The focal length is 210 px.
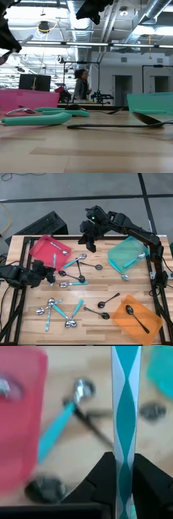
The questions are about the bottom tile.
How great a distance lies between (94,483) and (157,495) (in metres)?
0.02

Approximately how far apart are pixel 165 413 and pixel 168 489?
37.9cm

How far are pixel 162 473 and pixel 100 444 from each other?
0.25 m

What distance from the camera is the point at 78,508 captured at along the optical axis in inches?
1.42

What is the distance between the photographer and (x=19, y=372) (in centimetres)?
32.9

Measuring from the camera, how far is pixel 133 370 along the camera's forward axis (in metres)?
0.08

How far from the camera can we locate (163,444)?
1.257ft

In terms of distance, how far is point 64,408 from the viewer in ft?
1.10

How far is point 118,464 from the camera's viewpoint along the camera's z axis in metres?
0.09

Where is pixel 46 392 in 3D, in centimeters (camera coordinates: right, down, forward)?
(-6.2, -6.3, 33.9)

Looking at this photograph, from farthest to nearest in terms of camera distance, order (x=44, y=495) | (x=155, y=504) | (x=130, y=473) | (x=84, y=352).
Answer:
1. (x=84, y=352)
2. (x=44, y=495)
3. (x=130, y=473)
4. (x=155, y=504)

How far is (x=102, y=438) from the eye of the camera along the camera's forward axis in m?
0.33

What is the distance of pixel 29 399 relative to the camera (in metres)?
0.32

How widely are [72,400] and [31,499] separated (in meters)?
0.17

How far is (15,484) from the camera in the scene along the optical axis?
251 mm

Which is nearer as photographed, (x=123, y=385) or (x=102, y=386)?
(x=123, y=385)

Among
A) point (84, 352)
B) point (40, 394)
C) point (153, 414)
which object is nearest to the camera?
point (40, 394)

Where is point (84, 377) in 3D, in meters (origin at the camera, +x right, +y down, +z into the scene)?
(-0.003, -0.103, 0.393)

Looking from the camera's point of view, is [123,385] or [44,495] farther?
[44,495]

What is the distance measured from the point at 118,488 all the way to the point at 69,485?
189 mm

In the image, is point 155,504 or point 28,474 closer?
point 155,504

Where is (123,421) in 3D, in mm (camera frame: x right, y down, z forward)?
(15, -5, 86)
